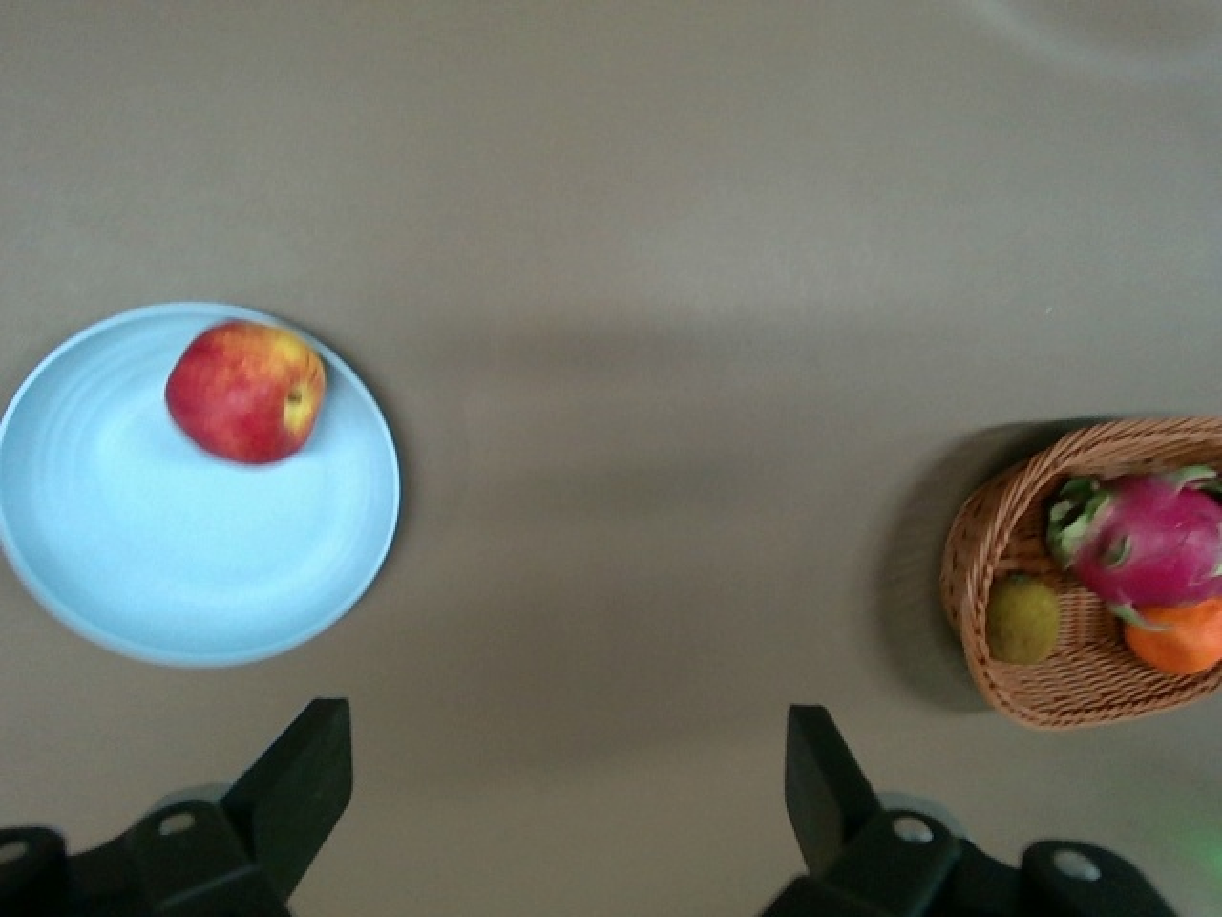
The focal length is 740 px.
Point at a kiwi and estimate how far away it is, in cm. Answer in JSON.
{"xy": [1020, 616], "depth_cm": 54.1}
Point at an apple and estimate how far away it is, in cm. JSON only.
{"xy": [249, 383], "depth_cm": 35.6}
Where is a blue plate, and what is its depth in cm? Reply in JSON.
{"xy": [180, 554], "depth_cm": 41.9}
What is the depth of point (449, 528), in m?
0.468
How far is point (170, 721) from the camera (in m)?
0.441
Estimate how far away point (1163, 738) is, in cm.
71.2
